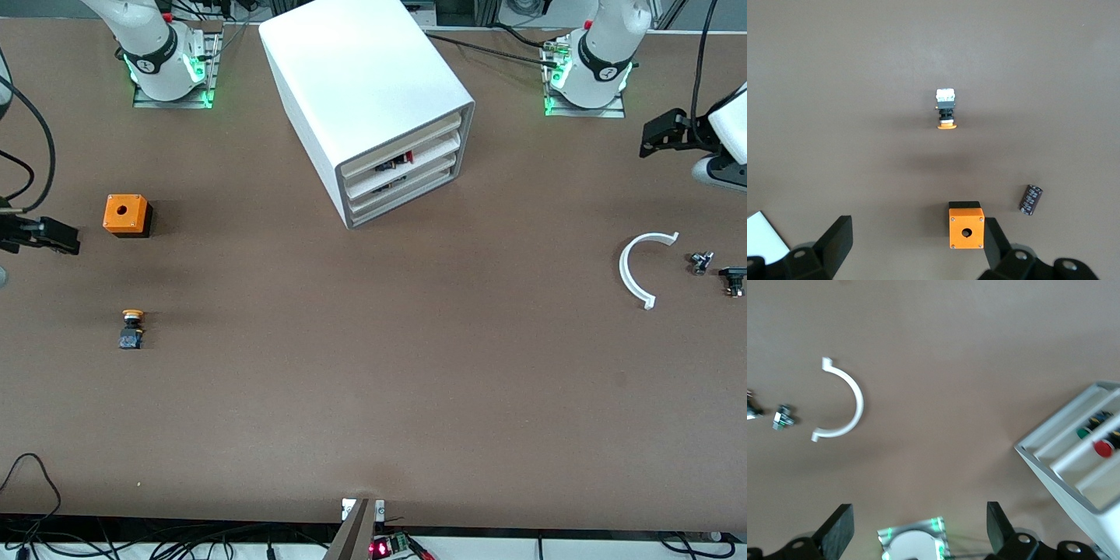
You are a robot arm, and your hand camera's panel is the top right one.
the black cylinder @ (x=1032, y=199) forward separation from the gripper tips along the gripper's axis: 0.318 m
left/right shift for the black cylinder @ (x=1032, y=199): 0.228 m to the right
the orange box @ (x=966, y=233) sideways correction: 0.081 m to the right
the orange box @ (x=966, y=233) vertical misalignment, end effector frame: 0.172 m down
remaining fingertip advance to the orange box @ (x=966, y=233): 0.296 m
